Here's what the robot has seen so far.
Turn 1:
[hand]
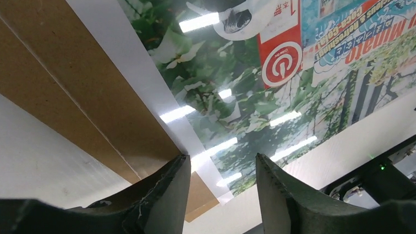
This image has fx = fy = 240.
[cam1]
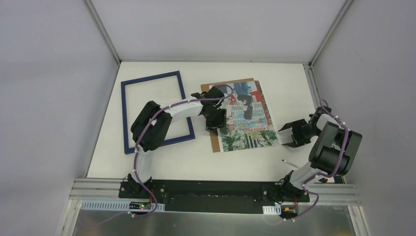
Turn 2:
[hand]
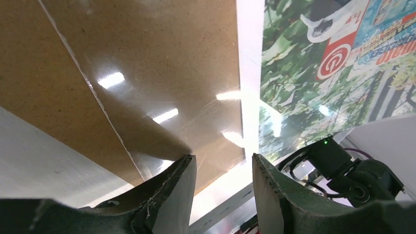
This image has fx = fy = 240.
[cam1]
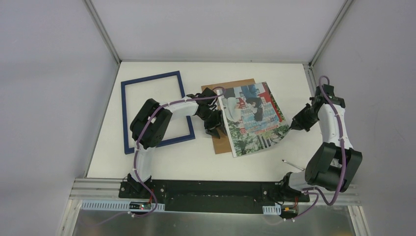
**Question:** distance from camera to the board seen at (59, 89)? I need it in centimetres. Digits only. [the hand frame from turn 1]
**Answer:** 9.2

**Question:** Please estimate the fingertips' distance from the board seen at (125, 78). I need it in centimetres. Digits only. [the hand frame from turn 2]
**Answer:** 8.5

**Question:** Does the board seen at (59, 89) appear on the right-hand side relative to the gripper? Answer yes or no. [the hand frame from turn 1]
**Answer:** no

